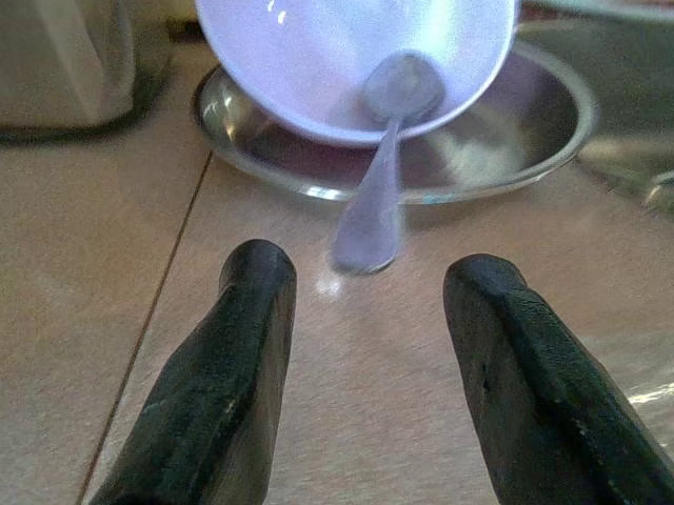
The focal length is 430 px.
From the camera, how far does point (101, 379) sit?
13.7 centimetres

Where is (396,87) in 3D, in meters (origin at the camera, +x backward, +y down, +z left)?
(-0.203, -0.081, -0.028)

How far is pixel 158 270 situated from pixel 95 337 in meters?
0.033

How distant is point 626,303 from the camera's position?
0.155m

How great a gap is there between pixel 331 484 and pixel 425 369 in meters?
0.045

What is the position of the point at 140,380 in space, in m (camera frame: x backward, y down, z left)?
(-0.136, 0.040, 0.064)

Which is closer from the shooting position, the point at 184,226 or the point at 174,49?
the point at 184,226

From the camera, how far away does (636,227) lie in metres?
0.182

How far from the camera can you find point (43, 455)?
122 mm

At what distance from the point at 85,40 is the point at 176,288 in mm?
125

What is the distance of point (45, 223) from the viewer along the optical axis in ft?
0.610

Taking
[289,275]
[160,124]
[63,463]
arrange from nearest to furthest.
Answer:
[289,275], [63,463], [160,124]

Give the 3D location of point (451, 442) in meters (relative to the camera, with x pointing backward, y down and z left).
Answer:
(-0.121, 0.054, -0.033)

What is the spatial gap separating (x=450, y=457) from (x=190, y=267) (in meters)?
0.116

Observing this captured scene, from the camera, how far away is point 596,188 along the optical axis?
7.83 inches

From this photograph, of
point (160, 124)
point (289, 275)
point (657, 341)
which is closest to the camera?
point (289, 275)

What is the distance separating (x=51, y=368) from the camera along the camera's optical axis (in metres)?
0.139

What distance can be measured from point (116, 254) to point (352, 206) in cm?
9.9

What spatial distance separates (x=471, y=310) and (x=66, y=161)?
0.720 feet

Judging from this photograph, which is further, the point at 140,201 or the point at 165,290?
the point at 140,201

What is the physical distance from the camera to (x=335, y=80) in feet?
0.712

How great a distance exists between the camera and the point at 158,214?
0.190 metres

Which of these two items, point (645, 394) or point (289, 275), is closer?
point (289, 275)
